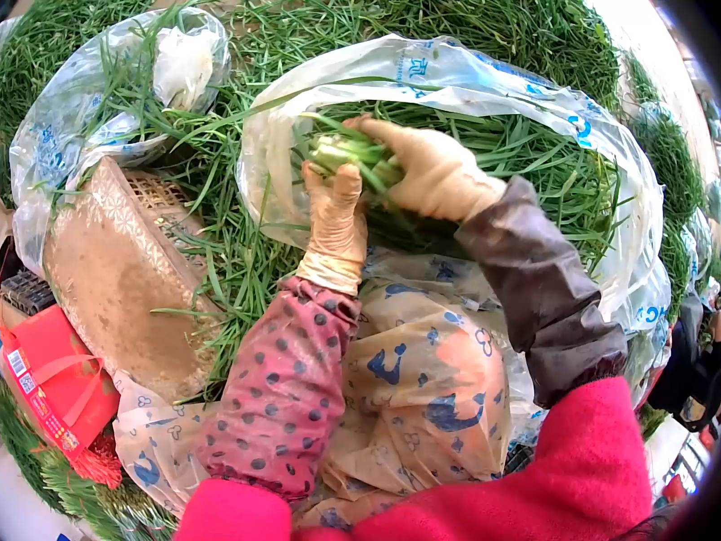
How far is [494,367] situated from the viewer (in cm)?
21.1

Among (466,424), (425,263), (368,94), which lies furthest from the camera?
(425,263)

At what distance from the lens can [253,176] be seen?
29.3 cm

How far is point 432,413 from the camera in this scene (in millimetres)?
219

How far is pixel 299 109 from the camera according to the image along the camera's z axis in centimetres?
24.6

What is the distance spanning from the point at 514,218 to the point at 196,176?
0.605 m

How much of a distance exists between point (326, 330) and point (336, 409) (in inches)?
3.25

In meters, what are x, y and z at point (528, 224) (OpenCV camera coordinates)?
(0.144, -0.039, 0.202)

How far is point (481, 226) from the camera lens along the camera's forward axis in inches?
8.41

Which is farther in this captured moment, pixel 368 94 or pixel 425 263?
pixel 425 263

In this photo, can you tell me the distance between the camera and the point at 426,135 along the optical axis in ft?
0.764

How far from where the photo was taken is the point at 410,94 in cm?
29.0

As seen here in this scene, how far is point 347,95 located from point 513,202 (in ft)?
0.652

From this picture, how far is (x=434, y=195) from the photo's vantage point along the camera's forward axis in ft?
0.761

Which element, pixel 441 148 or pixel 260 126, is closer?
pixel 441 148

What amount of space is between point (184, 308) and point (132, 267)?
11.1 centimetres

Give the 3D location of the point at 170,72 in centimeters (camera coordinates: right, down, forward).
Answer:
(-29.3, -32.6, 27.8)

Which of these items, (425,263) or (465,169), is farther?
(425,263)

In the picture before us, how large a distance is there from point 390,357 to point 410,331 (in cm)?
3.8

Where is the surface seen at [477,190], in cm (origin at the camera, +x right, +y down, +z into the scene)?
(10.2, -6.8, 21.5)

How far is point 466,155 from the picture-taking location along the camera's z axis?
235 millimetres

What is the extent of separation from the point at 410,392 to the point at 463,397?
47mm

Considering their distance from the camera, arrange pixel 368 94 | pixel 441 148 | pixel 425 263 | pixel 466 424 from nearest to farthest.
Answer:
pixel 466 424, pixel 441 148, pixel 368 94, pixel 425 263
